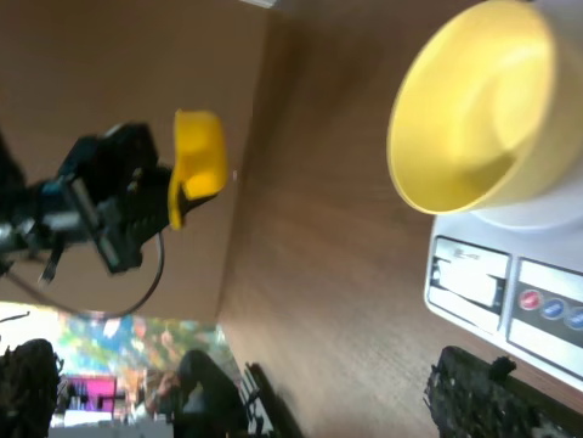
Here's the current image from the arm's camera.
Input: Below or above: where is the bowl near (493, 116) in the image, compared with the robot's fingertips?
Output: above
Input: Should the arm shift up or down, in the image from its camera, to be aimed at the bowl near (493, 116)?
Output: up
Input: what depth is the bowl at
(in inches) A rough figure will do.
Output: ~10 inches
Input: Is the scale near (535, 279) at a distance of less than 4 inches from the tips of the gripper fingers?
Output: no
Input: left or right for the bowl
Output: right
